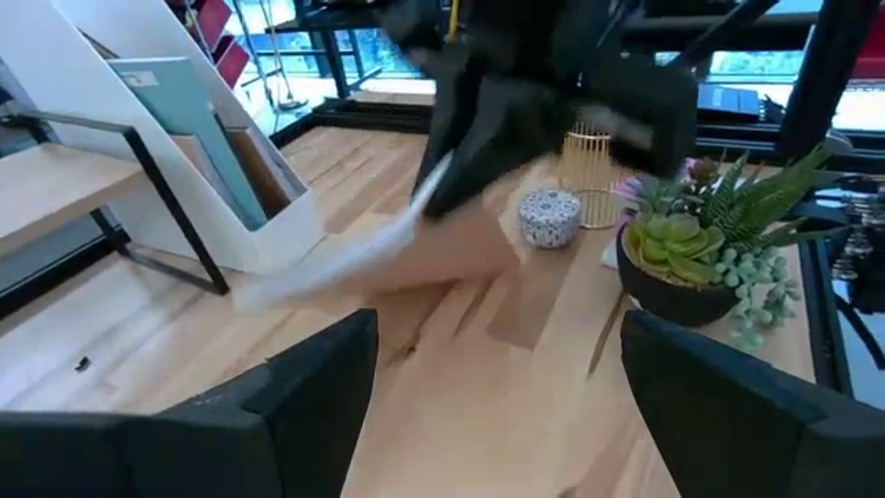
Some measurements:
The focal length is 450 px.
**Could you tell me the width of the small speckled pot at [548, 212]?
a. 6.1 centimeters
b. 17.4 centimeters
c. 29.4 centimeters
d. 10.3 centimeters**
a

